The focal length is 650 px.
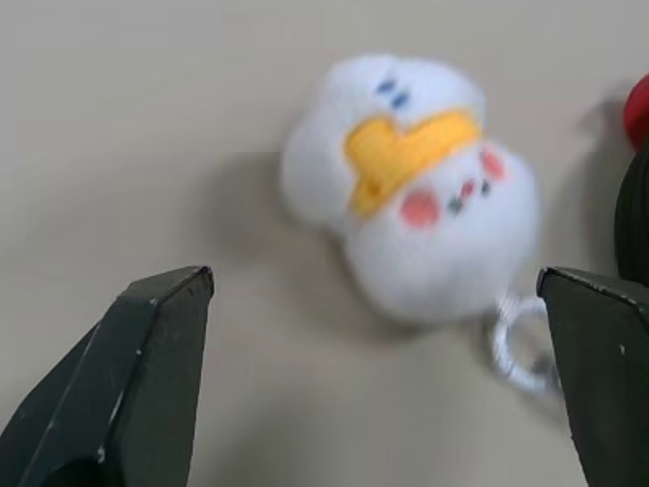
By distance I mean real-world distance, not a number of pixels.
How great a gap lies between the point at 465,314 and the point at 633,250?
52 mm

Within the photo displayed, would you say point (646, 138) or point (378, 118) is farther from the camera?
point (646, 138)

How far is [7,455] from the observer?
6.1cm

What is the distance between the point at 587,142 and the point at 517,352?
0.080 meters

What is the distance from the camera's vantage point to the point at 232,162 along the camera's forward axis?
178 mm

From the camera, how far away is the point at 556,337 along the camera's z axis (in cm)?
10.4

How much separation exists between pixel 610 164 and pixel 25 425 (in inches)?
7.04

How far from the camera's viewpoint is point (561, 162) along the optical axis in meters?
0.192

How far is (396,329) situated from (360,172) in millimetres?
39

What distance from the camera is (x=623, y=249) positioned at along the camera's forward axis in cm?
17.0

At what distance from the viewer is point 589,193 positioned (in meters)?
0.186

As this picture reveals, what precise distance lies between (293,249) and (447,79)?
0.187 ft

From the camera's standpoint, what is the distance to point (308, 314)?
0.154m

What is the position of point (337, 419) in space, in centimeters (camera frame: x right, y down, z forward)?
(0.3, 3.7, 13.5)

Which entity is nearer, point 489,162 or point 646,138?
point 489,162

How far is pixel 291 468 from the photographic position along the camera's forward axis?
0.122m

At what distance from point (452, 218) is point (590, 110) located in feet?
0.309

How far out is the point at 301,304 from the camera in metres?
0.156

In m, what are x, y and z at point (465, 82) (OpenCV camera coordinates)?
(0.035, -0.040, 0.159)

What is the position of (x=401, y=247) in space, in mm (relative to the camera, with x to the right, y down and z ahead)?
(16, 1, 141)
